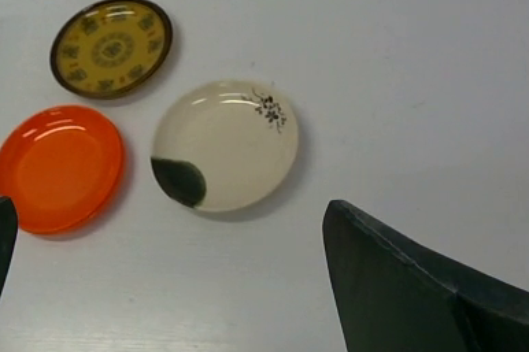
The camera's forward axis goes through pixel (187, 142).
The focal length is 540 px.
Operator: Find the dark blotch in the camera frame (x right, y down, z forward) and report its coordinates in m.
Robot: (-0.005, 0.039, 0.544)
